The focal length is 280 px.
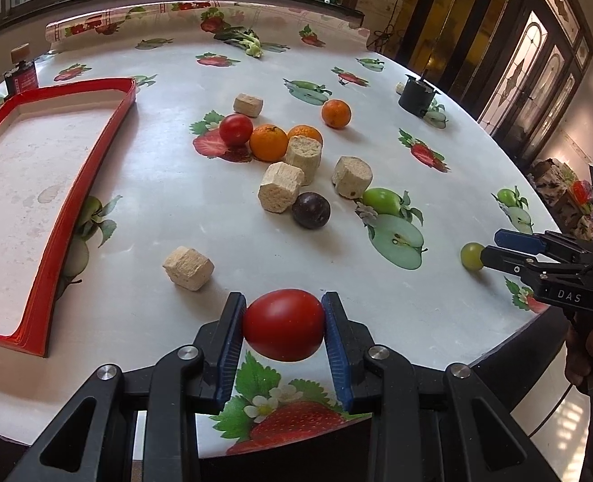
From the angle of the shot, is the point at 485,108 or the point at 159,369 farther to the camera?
the point at 485,108

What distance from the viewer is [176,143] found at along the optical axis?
0.229 m

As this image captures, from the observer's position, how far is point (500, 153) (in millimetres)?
371

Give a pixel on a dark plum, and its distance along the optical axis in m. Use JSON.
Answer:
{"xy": [311, 210], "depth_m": 0.188}

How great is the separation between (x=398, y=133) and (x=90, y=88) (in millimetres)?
418

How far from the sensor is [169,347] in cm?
13.0

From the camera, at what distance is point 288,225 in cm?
20.3

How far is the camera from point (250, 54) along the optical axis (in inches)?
17.03

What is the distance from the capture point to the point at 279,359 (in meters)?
0.106

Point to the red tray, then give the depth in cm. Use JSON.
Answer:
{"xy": [71, 199], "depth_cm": 13.4}

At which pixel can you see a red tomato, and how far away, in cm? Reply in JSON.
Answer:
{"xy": [284, 324], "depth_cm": 10.1}

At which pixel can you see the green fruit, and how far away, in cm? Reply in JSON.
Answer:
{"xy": [471, 255], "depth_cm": 21.7}

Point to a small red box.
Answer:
(22, 76)

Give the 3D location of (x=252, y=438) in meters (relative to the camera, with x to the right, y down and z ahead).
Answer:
(-0.017, 0.085, 0.096)

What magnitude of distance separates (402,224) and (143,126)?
271mm

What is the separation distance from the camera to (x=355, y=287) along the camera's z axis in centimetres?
18.5

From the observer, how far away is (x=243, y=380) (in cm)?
12.9

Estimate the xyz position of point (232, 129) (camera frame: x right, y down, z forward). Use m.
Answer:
(-0.056, -0.099, 0.228)

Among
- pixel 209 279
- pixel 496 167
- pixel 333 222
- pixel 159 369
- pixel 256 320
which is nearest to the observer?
pixel 159 369

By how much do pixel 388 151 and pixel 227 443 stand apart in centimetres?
33.1

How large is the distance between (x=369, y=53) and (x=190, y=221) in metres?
0.763

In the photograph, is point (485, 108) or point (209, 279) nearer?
point (209, 279)
